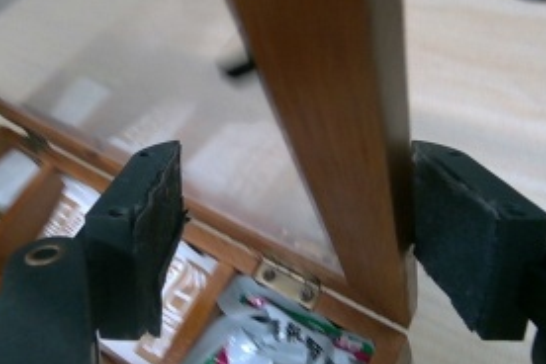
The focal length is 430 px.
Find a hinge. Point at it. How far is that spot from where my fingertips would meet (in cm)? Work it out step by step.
Where the fingertips would meet: pixel (290, 167), depth: about 11.2 cm
Hinge: pixel (299, 287), depth: about 14.9 cm
Ahead = object depth - fingertip depth = 14.9 - 11.2 = 3.7 cm
Right of the fingertips: about 0.6 cm
Down from the fingertips: about 4.4 cm
Straight-line distance = sqrt(ahead^2 + right^2 + down^2) = sqrt(3.7^2 + 0.6^2 + 4.4^2) = 5.8 cm
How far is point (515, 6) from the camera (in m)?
0.25
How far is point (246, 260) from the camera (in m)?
0.16
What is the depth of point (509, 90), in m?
0.22
